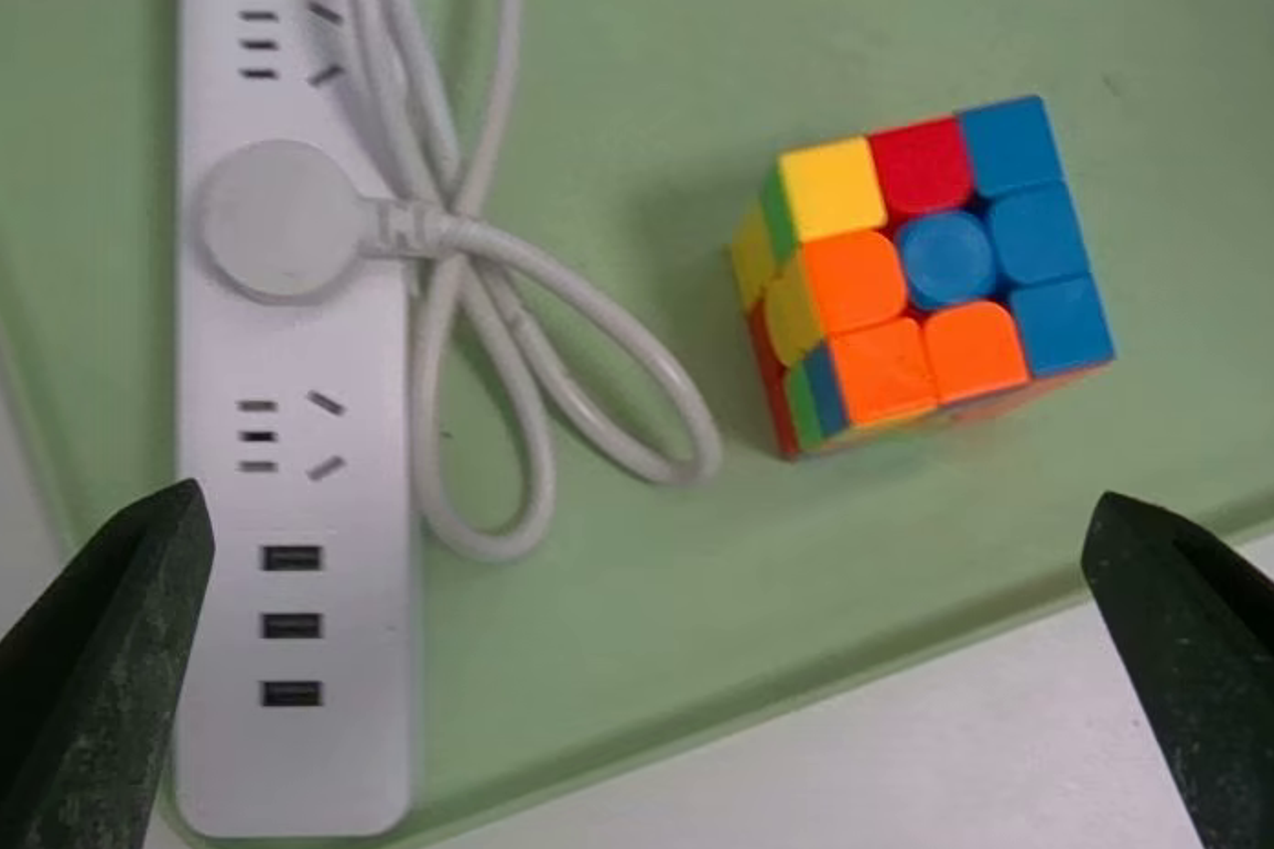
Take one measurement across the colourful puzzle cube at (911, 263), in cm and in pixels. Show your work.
Actual size ~ 5.7 cm
Edge pixels: (880, 132), (948, 415)
Apparent size = sqrt((948 - 880)**2 + (415 - 132)**2) = 291 px
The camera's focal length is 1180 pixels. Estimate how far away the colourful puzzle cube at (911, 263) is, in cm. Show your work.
Depth = focal length * actual size / apparent size = 1180 * 5.7 / 291 = 23.1 cm
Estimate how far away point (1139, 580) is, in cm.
11.3
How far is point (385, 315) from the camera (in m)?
0.248
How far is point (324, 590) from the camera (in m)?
0.246
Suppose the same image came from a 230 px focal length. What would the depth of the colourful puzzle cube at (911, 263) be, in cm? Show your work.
Depth = focal length * actual size / apparent size = 230 * 5.7 / 291 = 4.5 cm
